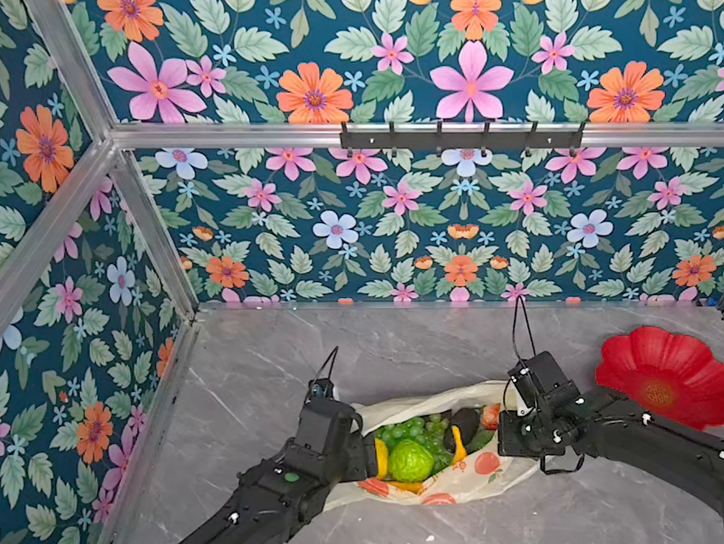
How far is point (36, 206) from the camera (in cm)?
80.8
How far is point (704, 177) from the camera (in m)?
1.034
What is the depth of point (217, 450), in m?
1.014
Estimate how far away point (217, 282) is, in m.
1.212
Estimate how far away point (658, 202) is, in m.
1.081
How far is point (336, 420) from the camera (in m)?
0.679
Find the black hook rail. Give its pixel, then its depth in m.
(439, 140), 0.944 m
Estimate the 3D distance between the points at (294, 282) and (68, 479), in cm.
55.8
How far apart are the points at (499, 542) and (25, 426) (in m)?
0.717
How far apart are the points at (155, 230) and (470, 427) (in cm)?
70.5
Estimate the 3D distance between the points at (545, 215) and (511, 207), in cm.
7.2
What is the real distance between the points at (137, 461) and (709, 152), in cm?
117.1
